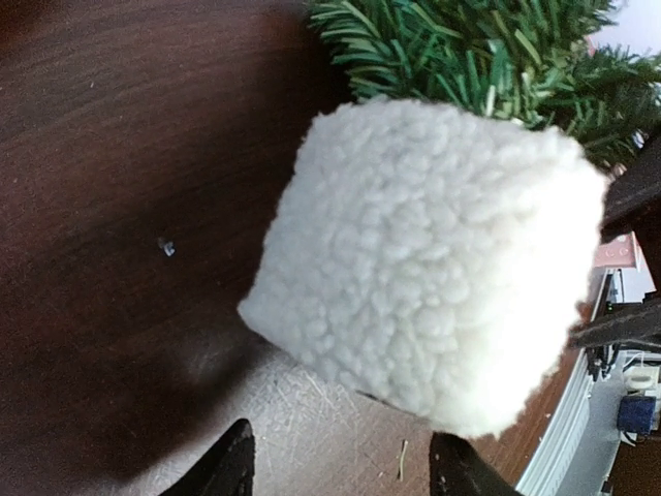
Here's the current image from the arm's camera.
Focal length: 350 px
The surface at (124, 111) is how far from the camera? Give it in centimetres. 10 cm
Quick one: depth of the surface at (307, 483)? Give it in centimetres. 13 cm
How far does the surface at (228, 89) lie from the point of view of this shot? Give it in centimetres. 13 cm
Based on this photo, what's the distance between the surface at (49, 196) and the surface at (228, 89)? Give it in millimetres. 82 mm
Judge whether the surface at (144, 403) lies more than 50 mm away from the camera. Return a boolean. true
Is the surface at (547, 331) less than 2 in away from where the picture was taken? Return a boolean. false
